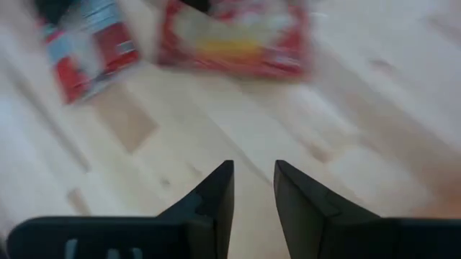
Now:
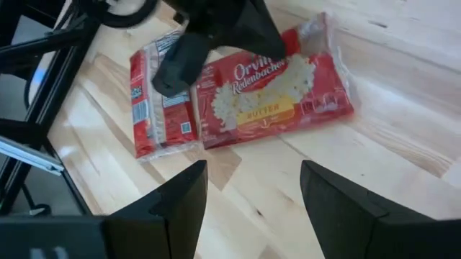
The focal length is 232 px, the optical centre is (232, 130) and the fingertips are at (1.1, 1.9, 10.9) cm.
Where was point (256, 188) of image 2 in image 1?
[168, 158]
